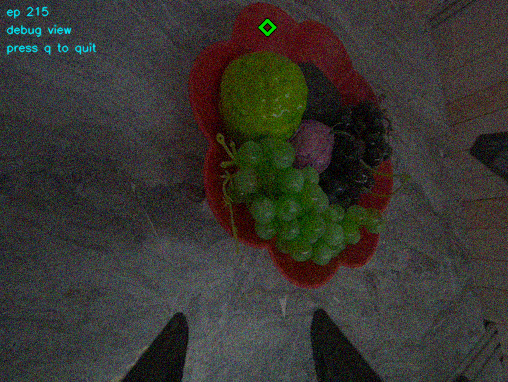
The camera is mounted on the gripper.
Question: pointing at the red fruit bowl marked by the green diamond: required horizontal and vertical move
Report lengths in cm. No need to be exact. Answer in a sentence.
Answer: Centering the claw on the red fruit bowl marked by the green diamond means moving it 2 cm right and 13 cm up.

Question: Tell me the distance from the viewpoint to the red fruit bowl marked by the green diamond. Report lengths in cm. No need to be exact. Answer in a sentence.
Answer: The red fruit bowl marked by the green diamond is at a depth of 20 cm.

